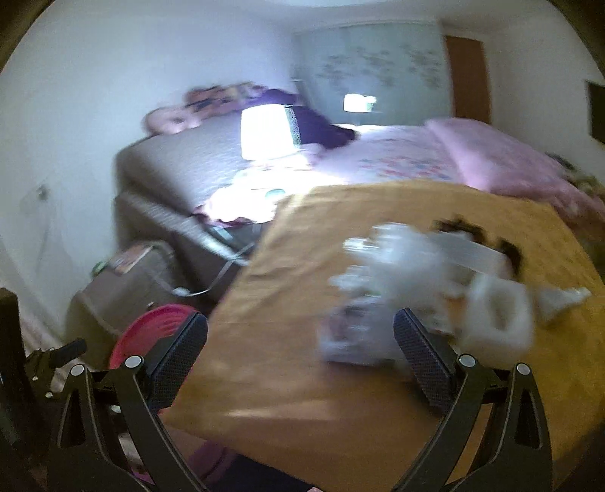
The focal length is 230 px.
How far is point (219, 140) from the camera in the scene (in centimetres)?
115.8

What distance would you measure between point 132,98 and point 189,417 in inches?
57.71

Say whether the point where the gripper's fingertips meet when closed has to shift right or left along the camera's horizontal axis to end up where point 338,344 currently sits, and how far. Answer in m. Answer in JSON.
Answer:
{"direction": "right", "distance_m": 0.029}

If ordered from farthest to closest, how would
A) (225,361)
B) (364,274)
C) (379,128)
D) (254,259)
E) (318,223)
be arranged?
(379,128), (318,223), (254,259), (364,274), (225,361)

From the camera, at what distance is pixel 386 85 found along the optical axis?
263.8 centimetres

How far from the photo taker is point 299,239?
0.344m

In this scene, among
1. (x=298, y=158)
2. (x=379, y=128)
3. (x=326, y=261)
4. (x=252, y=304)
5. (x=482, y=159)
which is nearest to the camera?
(x=252, y=304)

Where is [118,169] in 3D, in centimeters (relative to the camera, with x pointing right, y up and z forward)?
(-94.9, 41.0, 87.8)

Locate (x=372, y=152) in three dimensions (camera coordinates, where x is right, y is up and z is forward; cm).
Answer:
(40.4, 55.0, 120.6)

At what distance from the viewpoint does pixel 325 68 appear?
2751mm

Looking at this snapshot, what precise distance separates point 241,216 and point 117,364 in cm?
67.1

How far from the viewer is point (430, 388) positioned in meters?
0.066

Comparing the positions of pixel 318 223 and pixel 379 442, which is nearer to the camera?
pixel 379 442

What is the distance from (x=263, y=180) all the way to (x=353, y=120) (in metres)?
2.837

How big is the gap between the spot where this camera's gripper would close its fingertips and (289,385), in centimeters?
9.2

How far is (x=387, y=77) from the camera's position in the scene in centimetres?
256.1

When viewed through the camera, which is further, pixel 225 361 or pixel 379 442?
pixel 225 361

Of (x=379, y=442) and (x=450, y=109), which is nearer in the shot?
(x=379, y=442)

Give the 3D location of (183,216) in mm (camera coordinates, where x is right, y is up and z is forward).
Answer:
(-514, 141, 918)

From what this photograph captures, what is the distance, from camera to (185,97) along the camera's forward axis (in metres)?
1.186

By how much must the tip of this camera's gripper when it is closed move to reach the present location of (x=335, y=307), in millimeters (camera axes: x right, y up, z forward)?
(34, -24, 106)

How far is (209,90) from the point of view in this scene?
1.276m

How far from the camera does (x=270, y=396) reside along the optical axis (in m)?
0.167

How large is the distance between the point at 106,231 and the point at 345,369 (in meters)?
1.236

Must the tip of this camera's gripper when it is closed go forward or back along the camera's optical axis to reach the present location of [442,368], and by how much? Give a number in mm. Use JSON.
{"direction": "back", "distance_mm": 67}

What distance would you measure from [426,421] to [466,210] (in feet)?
1.142

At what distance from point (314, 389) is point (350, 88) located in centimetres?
375.6
